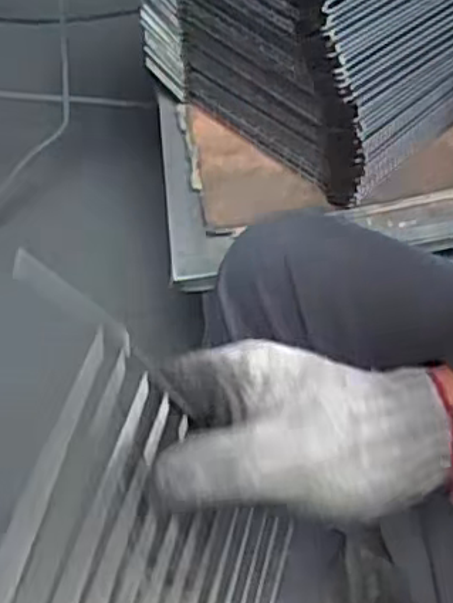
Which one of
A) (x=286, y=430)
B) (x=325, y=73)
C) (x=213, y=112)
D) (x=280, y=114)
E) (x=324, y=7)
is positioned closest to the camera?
(x=286, y=430)

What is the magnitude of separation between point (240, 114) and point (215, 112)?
0.04 metres

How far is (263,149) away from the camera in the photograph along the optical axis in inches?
30.55

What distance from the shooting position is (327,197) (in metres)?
0.74

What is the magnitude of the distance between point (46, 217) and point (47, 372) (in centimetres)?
25.1

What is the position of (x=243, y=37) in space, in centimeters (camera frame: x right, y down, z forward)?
(1.4, -22.3, 68.8)

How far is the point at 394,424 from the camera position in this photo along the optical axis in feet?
1.25

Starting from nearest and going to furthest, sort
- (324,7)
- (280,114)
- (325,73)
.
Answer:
(324,7) → (325,73) → (280,114)

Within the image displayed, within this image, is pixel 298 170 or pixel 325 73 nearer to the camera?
pixel 325 73

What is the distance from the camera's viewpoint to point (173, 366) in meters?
0.39

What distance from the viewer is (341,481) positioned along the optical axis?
14.54 inches

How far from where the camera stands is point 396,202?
739 millimetres

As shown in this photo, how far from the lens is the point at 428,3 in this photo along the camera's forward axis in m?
0.64

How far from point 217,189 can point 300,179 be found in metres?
0.08

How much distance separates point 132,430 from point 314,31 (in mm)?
350

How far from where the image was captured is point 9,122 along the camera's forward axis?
4.874ft

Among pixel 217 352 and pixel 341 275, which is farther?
pixel 341 275

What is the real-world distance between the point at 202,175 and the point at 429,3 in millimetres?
259

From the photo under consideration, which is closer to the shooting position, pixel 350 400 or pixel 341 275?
pixel 350 400

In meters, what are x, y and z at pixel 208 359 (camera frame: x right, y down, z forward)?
(-0.008, 0.026, 0.393)

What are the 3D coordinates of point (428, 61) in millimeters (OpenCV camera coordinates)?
(167, -198, 668)

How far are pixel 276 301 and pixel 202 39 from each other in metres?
0.29

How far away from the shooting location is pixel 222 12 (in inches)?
27.14
